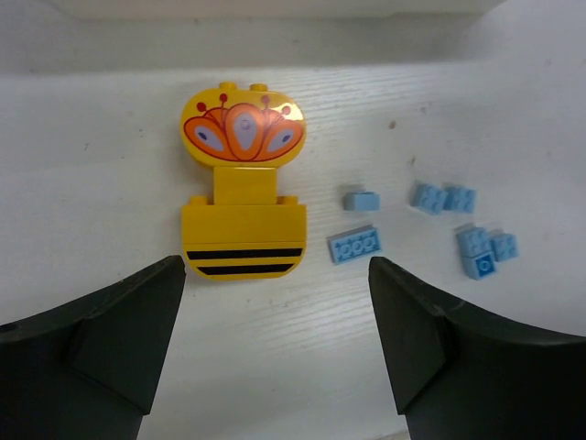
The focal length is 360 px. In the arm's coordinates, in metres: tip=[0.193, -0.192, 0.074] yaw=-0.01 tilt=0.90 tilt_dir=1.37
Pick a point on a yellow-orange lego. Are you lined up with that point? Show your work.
Yellow-orange lego: at (244, 236)
Spot straight below the gripper: (268, 256)
Error right in the picture: about -0.012 m
Error up in the picture: about 0.010 m
Picture right, in the arm's axes = (cos(yaw), sin(yaw)) = (cos(-0.01), sin(-0.01)) = (1.000, -0.010)
Picture up, in the arm's axes = (-sin(yaw), cos(yaw)) = (0.010, 1.000)
Move = error right * picture right + error up * picture up = -0.012 * (1.000, -0.010) + 0.010 * (0.010, 1.000) = (-0.012, 0.010) m
New position = tip + move = (0.193, -0.192) + (-0.012, 0.010) = (0.181, -0.182) m
Distance to move = sqrt((-0.012)^2 + 0.010^2) = 0.016 m
Lined up (within 0.02 m)? 0.016 < 0.02, so yes
